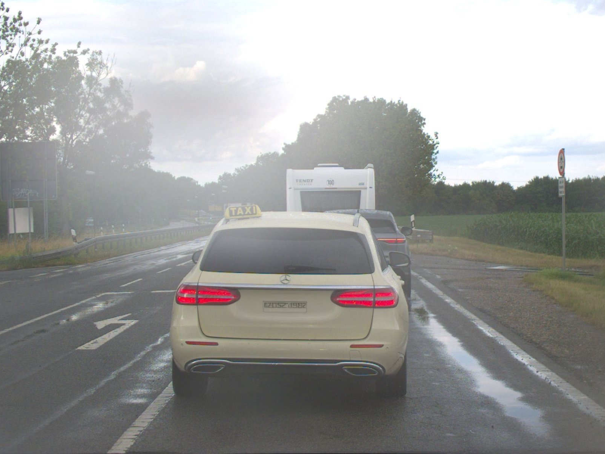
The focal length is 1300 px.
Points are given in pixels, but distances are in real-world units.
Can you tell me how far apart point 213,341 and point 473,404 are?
2.42m

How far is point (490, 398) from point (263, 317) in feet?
7.24

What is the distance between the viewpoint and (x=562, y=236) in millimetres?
56204

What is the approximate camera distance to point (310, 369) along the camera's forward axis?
906 centimetres

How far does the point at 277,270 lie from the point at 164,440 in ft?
4.74

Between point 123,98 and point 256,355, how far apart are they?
225ft

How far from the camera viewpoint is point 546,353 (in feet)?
44.6

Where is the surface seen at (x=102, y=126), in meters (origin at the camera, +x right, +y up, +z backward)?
(-11.46, 5.73, -74.42)

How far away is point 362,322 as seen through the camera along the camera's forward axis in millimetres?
9160

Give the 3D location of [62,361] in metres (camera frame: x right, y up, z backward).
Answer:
(-2.41, -1.34, -13.06)

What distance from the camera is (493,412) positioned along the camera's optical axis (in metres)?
9.81

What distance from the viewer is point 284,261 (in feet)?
30.1

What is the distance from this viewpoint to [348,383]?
910 centimetres

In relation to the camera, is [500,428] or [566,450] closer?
[566,450]

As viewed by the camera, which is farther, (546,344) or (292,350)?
(546,344)

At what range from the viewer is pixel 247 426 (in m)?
9.11

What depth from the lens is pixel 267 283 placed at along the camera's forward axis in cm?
917

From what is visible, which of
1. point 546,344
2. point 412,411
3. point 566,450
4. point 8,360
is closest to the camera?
point 566,450

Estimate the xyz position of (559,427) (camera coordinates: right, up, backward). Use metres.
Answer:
(1.83, -1.41, -9.18)

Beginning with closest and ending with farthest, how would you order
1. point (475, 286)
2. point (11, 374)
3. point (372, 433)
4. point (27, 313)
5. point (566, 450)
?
point (566, 450), point (372, 433), point (11, 374), point (27, 313), point (475, 286)

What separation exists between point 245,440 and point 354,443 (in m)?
0.76

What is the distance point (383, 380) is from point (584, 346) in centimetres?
689

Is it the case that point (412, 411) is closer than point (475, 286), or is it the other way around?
point (412, 411)
